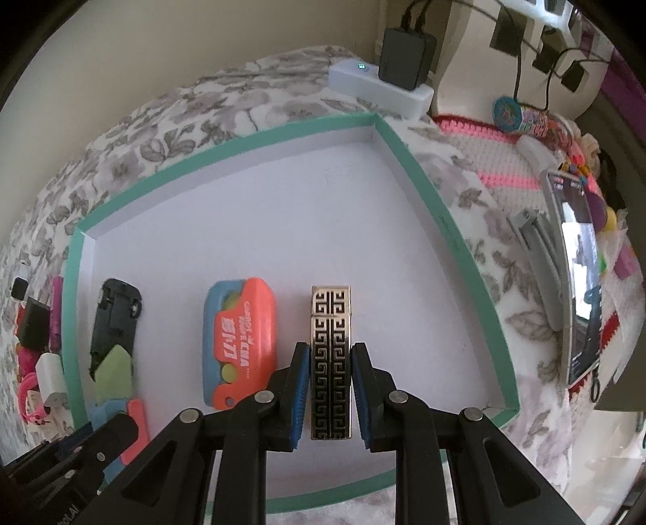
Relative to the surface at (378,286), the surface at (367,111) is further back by 6.1 centimeters.
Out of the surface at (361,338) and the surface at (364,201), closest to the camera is the surface at (361,338).
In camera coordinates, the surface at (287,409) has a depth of 7.4 centimeters.
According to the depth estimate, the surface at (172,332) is 13.9 centimeters from the camera.
